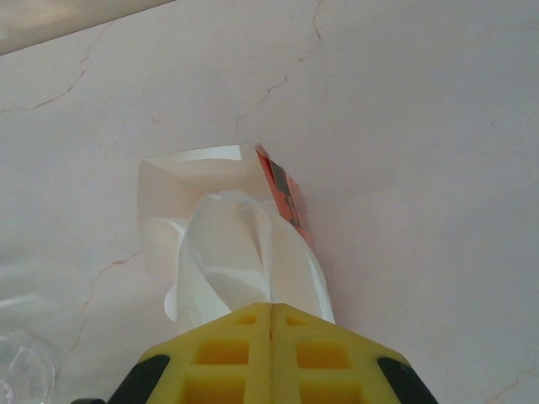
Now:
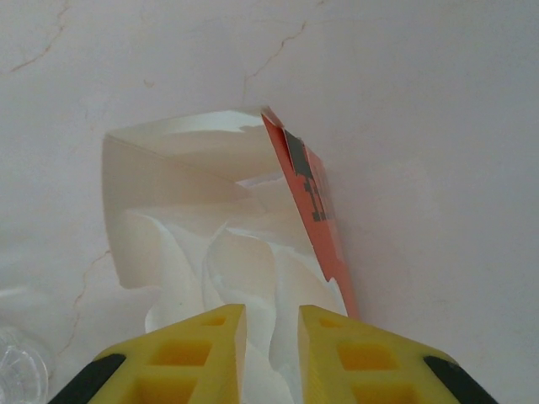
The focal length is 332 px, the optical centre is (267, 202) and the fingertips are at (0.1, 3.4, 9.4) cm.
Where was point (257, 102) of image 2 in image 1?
[247, 137]
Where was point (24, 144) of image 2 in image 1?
[44, 168]
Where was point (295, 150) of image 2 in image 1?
[277, 174]
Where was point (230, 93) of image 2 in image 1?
[225, 130]
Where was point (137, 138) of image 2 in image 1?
[163, 164]
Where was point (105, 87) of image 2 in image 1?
[118, 122]
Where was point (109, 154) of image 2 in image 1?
[143, 175]
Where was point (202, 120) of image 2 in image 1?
[210, 151]
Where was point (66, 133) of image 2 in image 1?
[82, 160]
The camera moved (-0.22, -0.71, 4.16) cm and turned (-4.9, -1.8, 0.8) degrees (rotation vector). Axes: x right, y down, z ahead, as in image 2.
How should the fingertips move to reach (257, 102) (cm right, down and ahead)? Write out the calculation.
Same point in image 1: (247, 137)
Lens distortion: small
With the camera's turn undone = (247, 137) rotated by (4.9, 1.8, -0.8) degrees = (256, 107)
Disparity in y = 107 - 102 = 5 px, too small to triangulate
Depth: about 22.7 cm
Right of the camera = (x - centre x) * depth / focal length = (257 - 267) * 22.7 / 332 = -0.7 cm
Down from the camera = (y - centre y) * depth / focal length = (102 - 202) * 22.7 / 332 = -6.8 cm
Offset = (right, down, depth) - fingertips = (-0.7, -6.8, 22.7) - (0.1, 3.4, 9.4) = (-0.8, -10.2, 13.3) cm
Is that point where the fingertips would close? no
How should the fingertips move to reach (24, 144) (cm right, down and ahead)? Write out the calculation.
Same point in image 1: (44, 168)
Lens distortion: small
With the camera's turn undone = (44, 168) rotated by (4.9, 1.8, -0.8) degrees = (56, 143)
Disparity in x = 56 - 24 = 32 px
Pixels from centre = 56 - 267 = -211 px
Depth = (focal length * move right - pixels from centre * move ahead) / disparity = (332 * (-0.22) - (-211) * 4.16) / 32 = (-73.04 - (-877.76)) / 32 = 804.72 / 32 = 25.1 cm
Right of the camera: about -18.6 cm
Down from the camera: about -4.4 cm
Offset = (right, down, depth) - fingertips = (-18.6, -4.4, 25.1) - (0.1, 3.4, 9.4) = (-18.7, -7.8, 15.7) cm
Is that point where the fingertips would close? no
